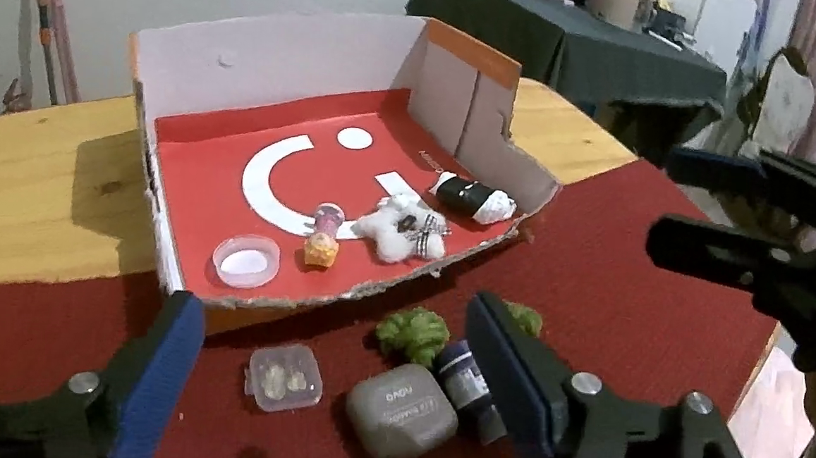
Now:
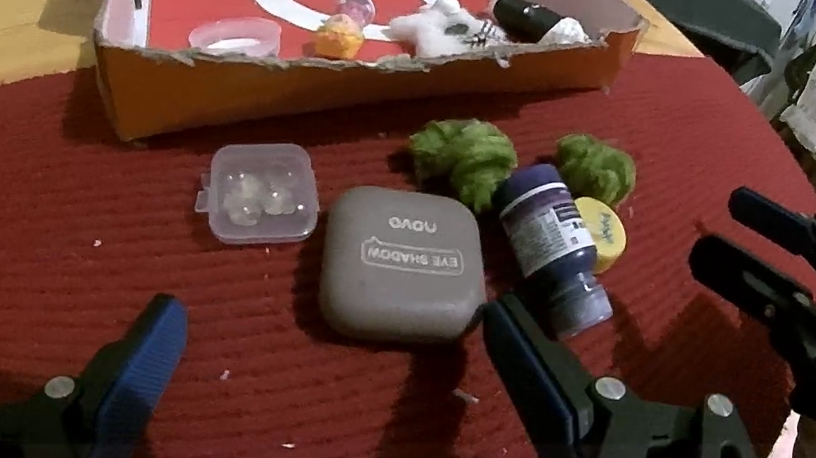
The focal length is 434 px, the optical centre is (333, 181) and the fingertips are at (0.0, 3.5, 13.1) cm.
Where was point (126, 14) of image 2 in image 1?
[164, 242]
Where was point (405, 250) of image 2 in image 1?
[401, 410]
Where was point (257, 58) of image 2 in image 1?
[276, 302]
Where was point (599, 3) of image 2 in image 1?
[523, 171]
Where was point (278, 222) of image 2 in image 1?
[298, 394]
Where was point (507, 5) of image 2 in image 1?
[446, 190]
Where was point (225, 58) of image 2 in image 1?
[256, 304]
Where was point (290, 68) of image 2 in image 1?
[297, 307]
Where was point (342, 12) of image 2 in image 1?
[321, 226]
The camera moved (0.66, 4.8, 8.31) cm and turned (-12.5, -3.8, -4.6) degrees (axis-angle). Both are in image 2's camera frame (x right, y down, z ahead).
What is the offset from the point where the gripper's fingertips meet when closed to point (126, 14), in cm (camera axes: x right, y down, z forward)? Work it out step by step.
Same point in image 1: (164, 242)
Lens distortion: too large to triangulate
Depth by eye ~ 17.5 cm
Right of the camera ~ -9.7 cm
Down from the camera ~ -7.8 cm
From the fingertips = (right, down, depth) - fingertips = (-9.7, -7.8, 17.5) - (0.0, 3.5, 13.1) = (-9.7, -11.3, 4.4) cm
Between the fingers? no
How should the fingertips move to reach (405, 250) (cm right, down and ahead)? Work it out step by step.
Same point in image 1: (401, 410)
Lens distortion: too large to triangulate
Depth by eye ~ 12.1 cm
Right of the camera = (x - centre x) * depth / focal length = (405 - 333) * 12.1 / 434 = 2.0 cm
Down from the camera = (y - centre y) * depth / focal length = (250 - 181) * 12.1 / 434 = 1.9 cm
From the fingertips = (right, down, depth) - fingertips = (2.0, 1.9, 12.1) - (0.0, 3.5, 13.1) = (2.0, -1.6, -1.0) cm
Between the fingers? maybe
